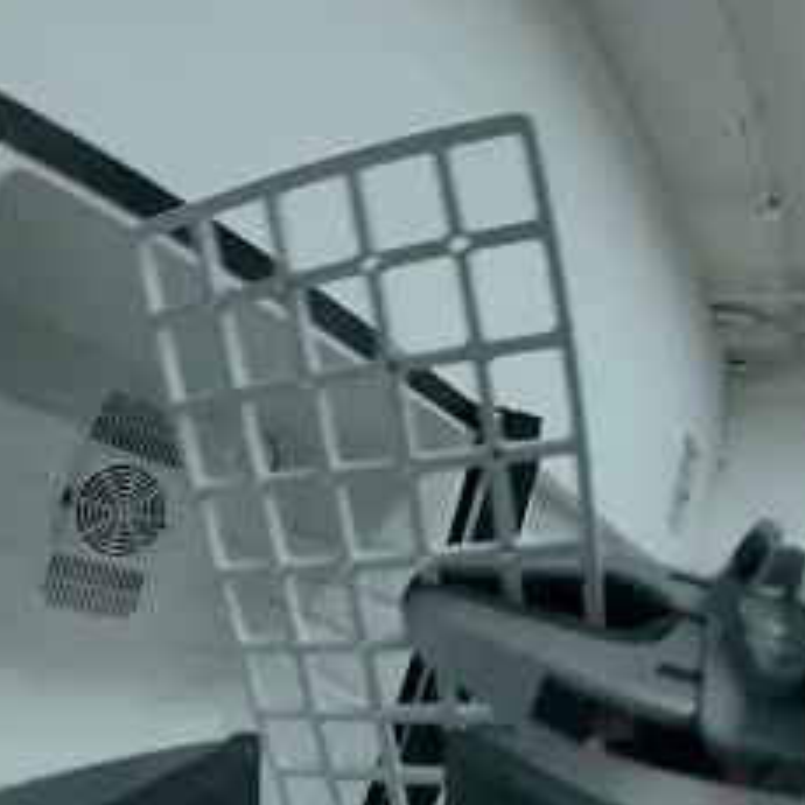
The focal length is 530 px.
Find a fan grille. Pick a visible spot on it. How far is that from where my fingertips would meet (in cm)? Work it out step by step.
Where the fingertips would meet: pixel (389, 721), depth ~ 11.0 cm
Fan grille: pixel (117, 516), depth ~ 44.5 cm
Forward = object depth - fingertip depth = 44.5 - 11.0 = 33.5 cm
Right of the fingertips ~ -21.7 cm
Down from the fingertips ~ -2.0 cm
Straight-line distance = sqrt(forward**2 + right**2 + down**2) = sqrt(33.5**2 + (-21.7)**2 + (-2.0)**2) = 40.0 cm
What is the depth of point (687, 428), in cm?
267.3
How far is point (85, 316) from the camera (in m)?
0.36
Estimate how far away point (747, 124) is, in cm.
165.2
